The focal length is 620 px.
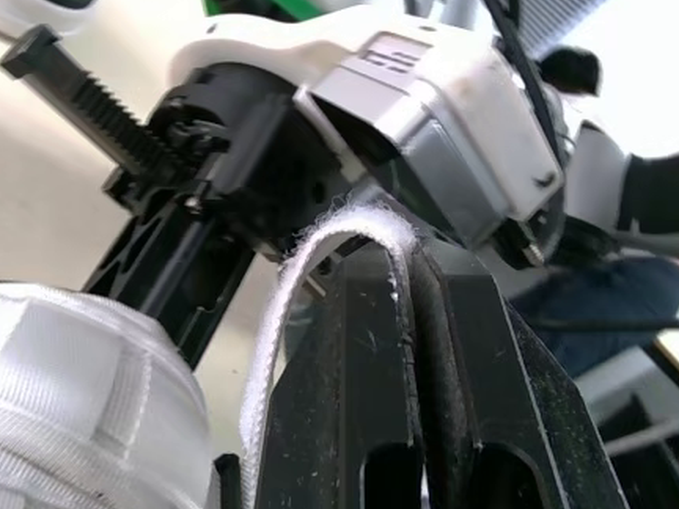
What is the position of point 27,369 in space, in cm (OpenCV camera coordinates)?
(-4.4, 1.6, 8.8)

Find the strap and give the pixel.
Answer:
(283, 297)

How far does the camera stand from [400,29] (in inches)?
5.16

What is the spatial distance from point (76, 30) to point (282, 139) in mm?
202

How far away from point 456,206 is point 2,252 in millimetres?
149

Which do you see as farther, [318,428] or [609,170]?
[609,170]

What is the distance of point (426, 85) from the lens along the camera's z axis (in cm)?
11.4

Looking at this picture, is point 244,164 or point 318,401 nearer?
point 318,401

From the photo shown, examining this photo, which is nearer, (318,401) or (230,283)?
(318,401)

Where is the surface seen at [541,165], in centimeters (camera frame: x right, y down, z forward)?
(4.2, -1.9, 12.8)

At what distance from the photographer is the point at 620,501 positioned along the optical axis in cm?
5.9

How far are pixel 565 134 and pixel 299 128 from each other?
185 millimetres

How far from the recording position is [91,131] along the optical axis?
14.8 centimetres

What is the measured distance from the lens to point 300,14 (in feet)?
0.54

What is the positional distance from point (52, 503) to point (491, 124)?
0.10 metres

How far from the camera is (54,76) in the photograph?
0.14 metres

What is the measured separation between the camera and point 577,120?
0.995 feet

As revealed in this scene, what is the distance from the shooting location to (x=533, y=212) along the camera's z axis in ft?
0.45
